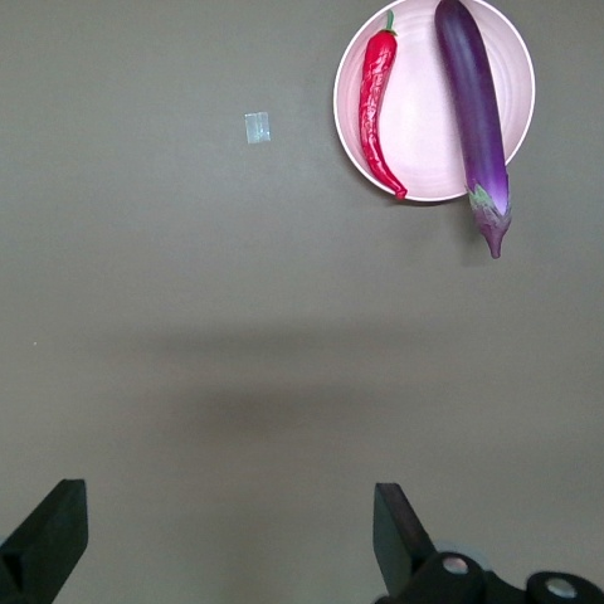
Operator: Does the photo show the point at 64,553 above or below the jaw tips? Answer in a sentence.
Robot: The point at 64,553 appears below the jaw tips in the photo.
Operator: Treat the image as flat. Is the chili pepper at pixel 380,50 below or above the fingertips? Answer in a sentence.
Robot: The chili pepper at pixel 380,50 appears above the fingertips in the image.
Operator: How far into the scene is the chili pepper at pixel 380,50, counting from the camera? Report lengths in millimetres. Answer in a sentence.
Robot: The estimated depth of the chili pepper at pixel 380,50 from the camera is 465 millimetres.
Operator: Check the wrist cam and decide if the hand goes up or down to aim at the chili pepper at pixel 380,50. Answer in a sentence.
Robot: Pointing the TCP at the chili pepper at pixel 380,50 means moving it in the image up.
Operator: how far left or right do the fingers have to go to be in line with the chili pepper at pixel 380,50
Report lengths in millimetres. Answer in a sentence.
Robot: With respect to the gripper tips, the lateral displacement of the chili pepper at pixel 380,50 is 123 millimetres to the right.
